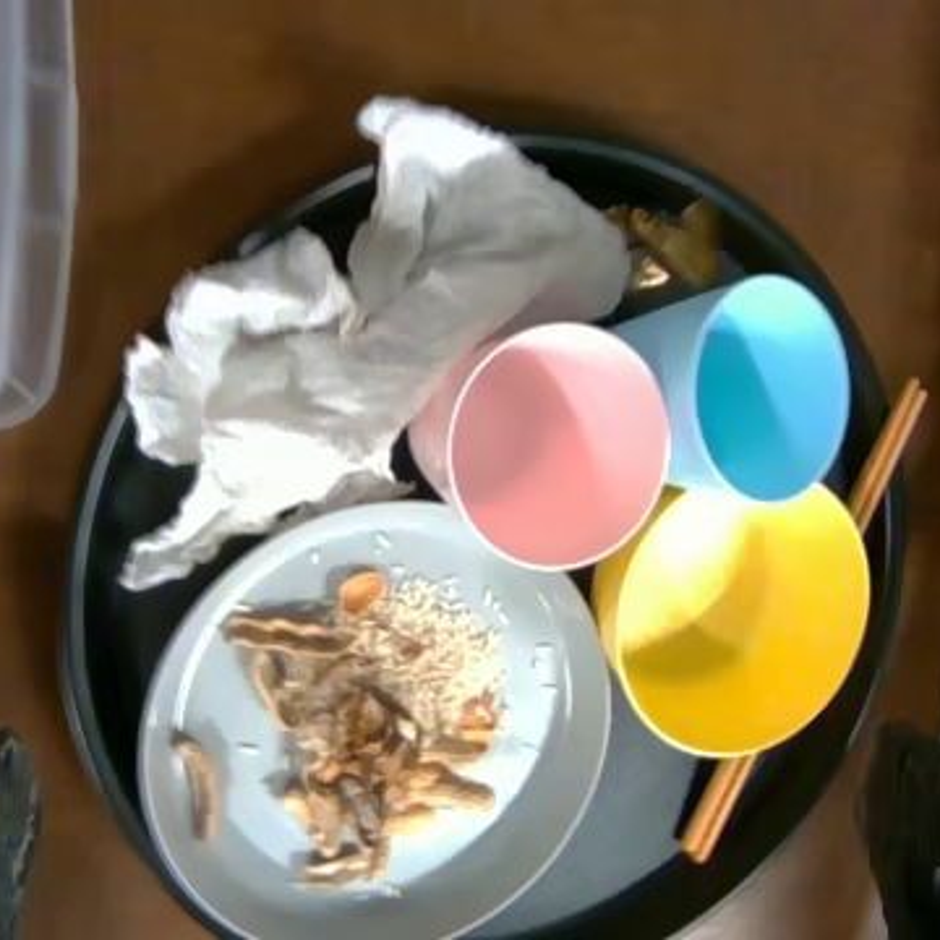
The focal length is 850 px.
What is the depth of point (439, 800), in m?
0.338
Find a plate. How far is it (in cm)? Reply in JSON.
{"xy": [471, 862], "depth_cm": 35.8}
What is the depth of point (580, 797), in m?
0.357
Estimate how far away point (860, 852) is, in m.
0.443
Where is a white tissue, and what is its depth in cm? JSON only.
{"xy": [280, 390], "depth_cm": 29.0}
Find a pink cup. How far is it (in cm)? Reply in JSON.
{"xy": [541, 439], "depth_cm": 29.3}
